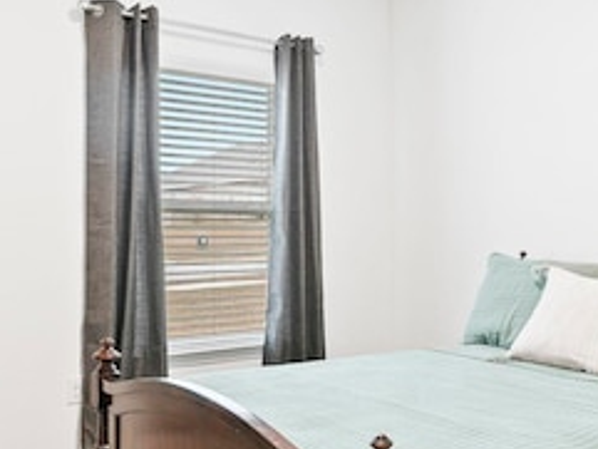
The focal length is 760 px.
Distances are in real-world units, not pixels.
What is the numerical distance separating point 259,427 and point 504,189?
98.2 inches

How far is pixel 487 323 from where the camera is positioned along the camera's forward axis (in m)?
3.06

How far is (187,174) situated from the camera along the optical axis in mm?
3824

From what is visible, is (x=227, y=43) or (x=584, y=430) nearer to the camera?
(x=584, y=430)

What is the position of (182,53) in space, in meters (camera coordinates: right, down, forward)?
(-0.55, -0.83, 3.78)

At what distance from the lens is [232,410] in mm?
1649

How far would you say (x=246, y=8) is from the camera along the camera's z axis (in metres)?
3.95

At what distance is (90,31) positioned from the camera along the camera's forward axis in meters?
3.47

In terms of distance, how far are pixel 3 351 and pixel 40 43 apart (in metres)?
1.33

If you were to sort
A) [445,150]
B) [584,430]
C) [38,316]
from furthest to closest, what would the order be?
[445,150], [38,316], [584,430]

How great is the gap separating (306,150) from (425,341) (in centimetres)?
124

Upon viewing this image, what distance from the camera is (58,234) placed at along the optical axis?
343 centimetres

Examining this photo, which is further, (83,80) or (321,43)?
(321,43)

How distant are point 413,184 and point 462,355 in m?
1.59

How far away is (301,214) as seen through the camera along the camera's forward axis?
3944 millimetres

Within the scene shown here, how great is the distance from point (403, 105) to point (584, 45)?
4.09 ft

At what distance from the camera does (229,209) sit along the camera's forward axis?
3.95m

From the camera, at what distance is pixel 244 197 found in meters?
4.00

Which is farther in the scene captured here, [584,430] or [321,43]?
[321,43]

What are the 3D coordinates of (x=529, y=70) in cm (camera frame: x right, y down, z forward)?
(111, -73, 359)

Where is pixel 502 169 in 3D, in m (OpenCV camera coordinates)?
(1.02, -0.27, 3.71)

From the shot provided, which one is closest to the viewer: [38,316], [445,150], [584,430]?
[584,430]

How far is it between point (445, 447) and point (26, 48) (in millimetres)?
2610
